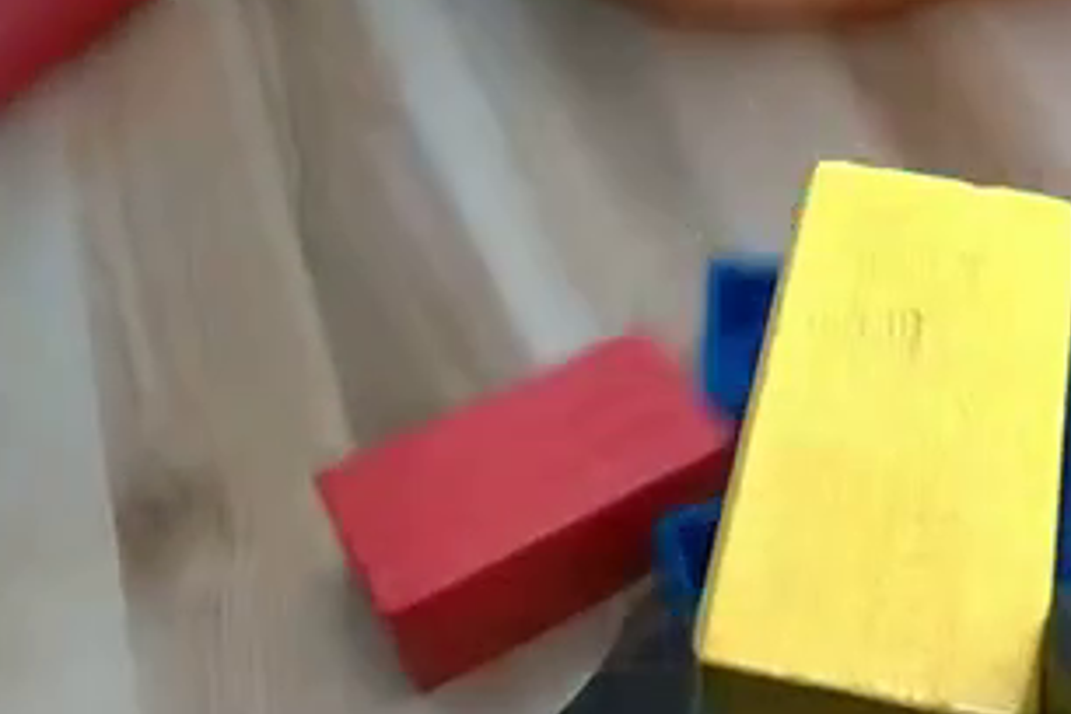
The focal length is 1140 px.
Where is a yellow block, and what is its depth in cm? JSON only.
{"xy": [876, 600], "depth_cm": 9.8}
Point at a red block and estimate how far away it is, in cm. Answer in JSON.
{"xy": [495, 509], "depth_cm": 17.5}
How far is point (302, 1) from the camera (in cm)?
28.7
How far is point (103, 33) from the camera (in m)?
0.27
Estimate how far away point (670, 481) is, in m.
0.18
